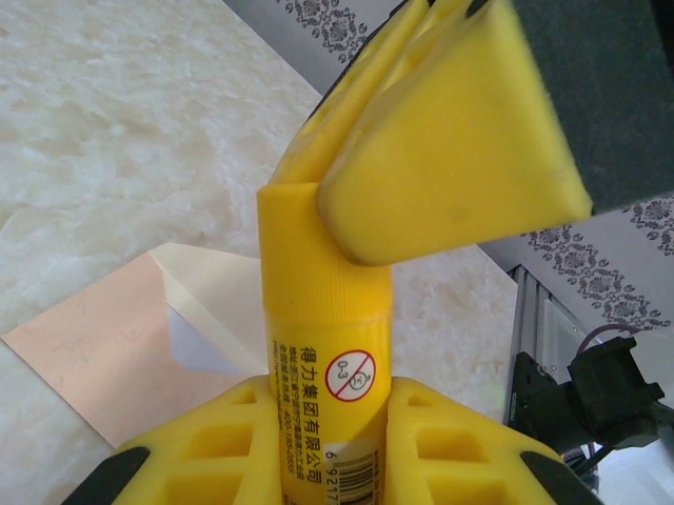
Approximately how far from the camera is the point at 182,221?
36.2 centimetres

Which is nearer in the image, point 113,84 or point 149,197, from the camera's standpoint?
point 149,197

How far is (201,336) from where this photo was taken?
0.310 metres

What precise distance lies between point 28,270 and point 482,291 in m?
0.527

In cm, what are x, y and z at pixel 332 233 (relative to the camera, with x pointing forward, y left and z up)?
(6.8, 0.0, 0.4)

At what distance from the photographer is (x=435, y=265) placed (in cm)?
55.8

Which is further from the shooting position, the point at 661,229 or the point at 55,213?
the point at 661,229

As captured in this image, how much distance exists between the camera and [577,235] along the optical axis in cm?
65.7

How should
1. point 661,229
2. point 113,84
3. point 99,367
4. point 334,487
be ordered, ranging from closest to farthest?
1. point 334,487
2. point 99,367
3. point 113,84
4. point 661,229

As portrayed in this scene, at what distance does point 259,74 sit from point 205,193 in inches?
10.83

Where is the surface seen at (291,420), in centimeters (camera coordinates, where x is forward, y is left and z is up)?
(7.8, 0.7, -3.1)

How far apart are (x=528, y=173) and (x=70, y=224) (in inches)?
12.94

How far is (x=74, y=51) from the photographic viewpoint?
405mm

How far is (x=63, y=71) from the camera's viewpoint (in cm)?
38.1

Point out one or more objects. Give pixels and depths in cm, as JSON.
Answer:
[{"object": "letter", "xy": [195, 355], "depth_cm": 29.8}, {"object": "envelope", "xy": [95, 347], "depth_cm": 26.4}]

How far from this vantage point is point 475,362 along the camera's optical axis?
48.5cm

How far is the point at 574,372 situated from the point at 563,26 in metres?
0.457

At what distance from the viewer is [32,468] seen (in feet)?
0.706
